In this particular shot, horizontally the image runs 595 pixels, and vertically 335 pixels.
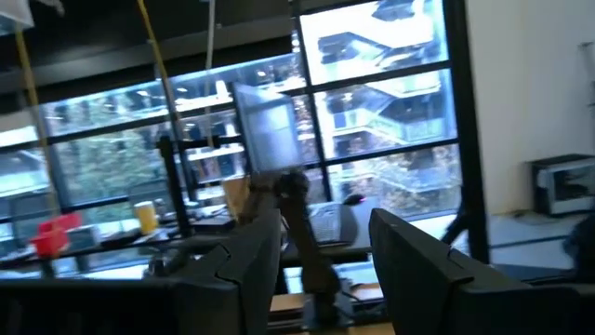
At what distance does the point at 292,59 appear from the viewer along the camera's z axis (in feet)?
10.97

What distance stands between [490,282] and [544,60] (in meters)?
4.02

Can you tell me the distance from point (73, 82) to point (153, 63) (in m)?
0.99

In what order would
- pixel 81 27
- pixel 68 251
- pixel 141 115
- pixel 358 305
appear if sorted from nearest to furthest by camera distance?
pixel 358 305 → pixel 68 251 → pixel 81 27 → pixel 141 115

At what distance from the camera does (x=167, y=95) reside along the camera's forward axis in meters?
3.35

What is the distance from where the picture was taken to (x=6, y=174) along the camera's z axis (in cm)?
356.4

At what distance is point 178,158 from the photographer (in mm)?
1164

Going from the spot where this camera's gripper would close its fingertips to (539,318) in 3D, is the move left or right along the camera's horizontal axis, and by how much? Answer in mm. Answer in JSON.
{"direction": "right", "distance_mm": 21}

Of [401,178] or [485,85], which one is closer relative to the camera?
[485,85]

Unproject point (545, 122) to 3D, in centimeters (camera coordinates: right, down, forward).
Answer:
(258.2, -51.1, 313.7)

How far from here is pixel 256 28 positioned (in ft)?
9.81

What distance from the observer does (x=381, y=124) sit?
11.455 feet

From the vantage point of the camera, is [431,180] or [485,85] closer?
[485,85]

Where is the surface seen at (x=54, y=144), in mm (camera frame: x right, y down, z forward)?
(-2903, -309, 3513)

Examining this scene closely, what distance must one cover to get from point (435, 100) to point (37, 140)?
4.67m

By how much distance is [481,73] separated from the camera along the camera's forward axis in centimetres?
307.4

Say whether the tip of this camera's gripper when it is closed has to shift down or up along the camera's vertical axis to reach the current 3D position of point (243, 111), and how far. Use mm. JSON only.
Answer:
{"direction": "up", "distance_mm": 204}

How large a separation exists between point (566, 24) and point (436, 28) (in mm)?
1205

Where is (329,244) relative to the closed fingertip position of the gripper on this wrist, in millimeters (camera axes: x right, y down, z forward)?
(90, 231, 919)

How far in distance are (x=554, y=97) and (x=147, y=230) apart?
4.03 m

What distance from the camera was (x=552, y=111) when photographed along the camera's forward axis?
3.12 metres

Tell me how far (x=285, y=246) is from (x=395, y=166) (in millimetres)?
2808

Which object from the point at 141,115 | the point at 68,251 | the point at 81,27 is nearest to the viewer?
the point at 68,251

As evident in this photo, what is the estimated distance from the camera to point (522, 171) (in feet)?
10.59

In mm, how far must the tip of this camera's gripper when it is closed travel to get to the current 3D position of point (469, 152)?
623

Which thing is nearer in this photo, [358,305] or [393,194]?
[358,305]

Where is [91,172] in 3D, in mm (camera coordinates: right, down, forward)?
(-2483, 21, 3547)
